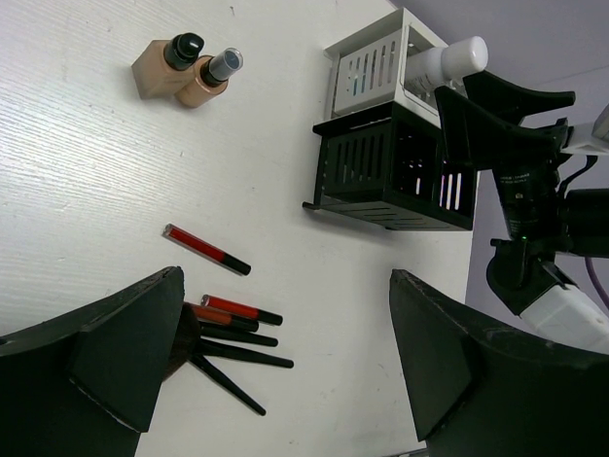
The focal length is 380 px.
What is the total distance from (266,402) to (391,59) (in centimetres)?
42.1

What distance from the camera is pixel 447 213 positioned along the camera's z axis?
465 millimetres

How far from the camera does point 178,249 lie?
38.6 centimetres

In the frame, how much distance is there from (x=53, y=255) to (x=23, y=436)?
30.1cm

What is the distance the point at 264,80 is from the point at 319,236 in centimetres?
20.6

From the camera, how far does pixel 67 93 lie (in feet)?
1.067

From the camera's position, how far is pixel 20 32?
1.001ft

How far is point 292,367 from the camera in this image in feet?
1.538

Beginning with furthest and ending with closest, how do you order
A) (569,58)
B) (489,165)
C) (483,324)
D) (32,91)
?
(569,58), (489,165), (32,91), (483,324)

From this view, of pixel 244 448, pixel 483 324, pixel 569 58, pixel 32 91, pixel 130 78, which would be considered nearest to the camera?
pixel 483 324

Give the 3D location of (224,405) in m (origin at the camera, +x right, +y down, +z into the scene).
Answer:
(-0.089, 0.197, 0.418)

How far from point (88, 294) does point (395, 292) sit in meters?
0.301

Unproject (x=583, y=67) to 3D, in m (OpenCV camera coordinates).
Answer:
(0.517, -0.299, 0.715)

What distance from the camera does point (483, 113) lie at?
0.369 meters

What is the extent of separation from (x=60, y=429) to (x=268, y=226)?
385mm

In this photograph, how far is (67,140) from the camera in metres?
0.325

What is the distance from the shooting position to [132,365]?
0.105m

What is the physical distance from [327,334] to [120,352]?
17.32 inches

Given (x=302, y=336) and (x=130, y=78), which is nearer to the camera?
(x=130, y=78)

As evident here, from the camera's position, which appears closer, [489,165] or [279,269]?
[489,165]

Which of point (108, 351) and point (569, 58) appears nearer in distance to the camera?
point (108, 351)

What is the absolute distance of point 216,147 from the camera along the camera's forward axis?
414 millimetres

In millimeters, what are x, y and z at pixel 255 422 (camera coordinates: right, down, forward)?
(-58, 229, 443)
